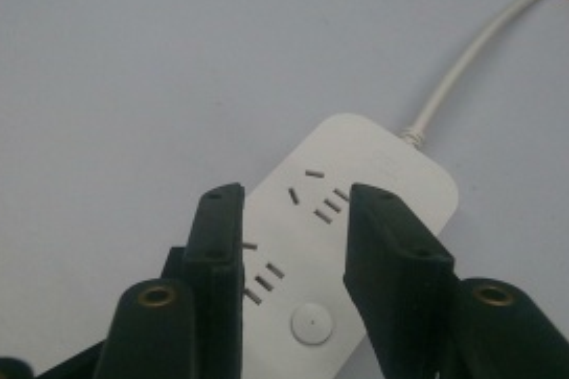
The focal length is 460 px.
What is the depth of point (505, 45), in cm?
26.7
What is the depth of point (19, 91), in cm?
24.3
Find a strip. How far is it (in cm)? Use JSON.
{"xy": [327, 264], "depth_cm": 16.8}
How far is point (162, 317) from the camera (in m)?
0.066
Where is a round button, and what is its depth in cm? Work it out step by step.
Pixel: (310, 323)
Edges: (291, 323), (333, 323)
Size in the image = 333 - 291 = 42 px
Physical size ~ 1.4 cm
Distance from the camera = focal length * physical size / size in the image = 460 * 1.4 / 42 = 15.3 cm
